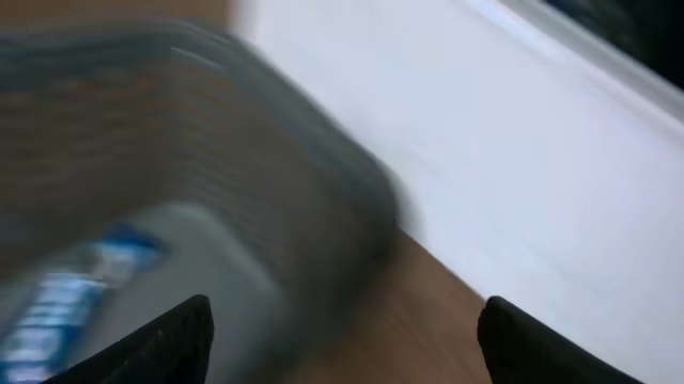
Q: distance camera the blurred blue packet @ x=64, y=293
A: around 14.3 inches
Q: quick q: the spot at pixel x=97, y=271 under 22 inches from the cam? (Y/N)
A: Y
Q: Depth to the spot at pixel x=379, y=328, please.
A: around 19.7 inches
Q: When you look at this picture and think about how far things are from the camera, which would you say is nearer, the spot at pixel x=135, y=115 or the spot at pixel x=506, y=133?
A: the spot at pixel x=135, y=115
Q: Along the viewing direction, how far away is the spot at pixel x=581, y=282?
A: around 18.0 inches
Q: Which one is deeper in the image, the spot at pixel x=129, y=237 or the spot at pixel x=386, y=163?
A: the spot at pixel x=386, y=163
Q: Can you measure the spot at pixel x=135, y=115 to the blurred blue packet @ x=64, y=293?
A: around 8.2 inches
